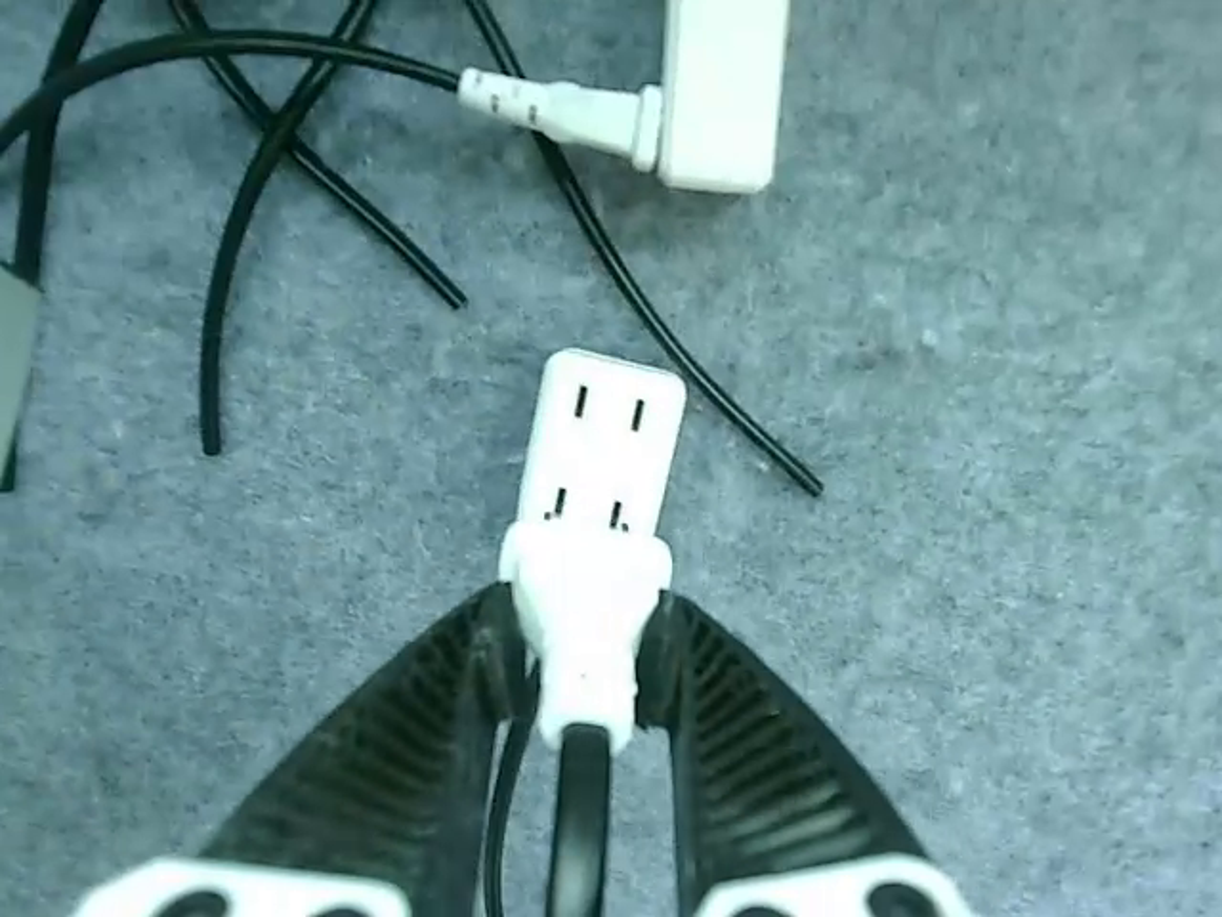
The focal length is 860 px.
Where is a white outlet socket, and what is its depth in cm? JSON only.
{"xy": [606, 446], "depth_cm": 17.2}
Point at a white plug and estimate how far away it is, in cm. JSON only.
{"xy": [587, 583], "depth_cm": 12.4}
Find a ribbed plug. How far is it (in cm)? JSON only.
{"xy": [564, 115], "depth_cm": 15.9}
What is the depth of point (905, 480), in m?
0.194
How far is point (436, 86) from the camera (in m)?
0.181
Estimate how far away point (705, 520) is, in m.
0.198
